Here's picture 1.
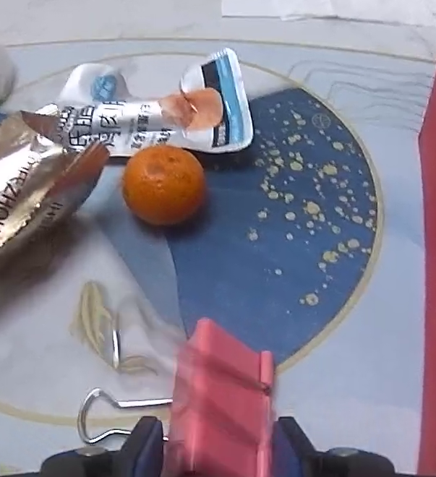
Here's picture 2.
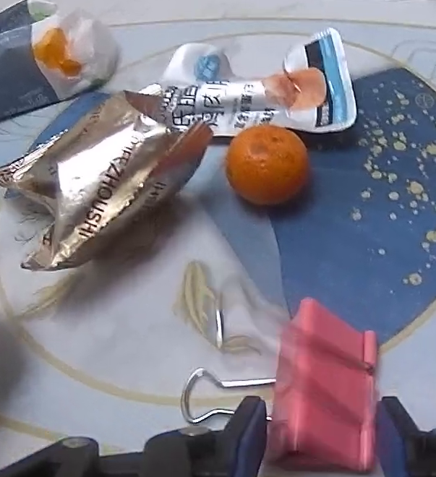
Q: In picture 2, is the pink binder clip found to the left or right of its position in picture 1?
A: right
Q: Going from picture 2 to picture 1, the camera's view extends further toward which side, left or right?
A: right
